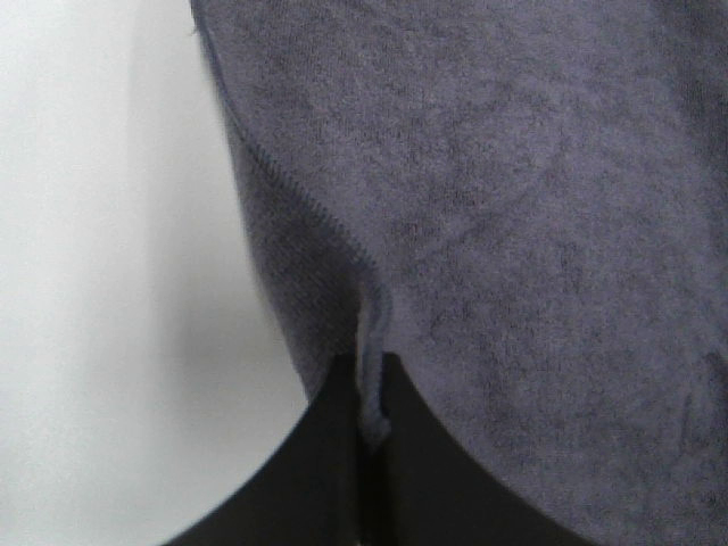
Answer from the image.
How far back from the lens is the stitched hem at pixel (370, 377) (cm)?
roughly 10.5cm
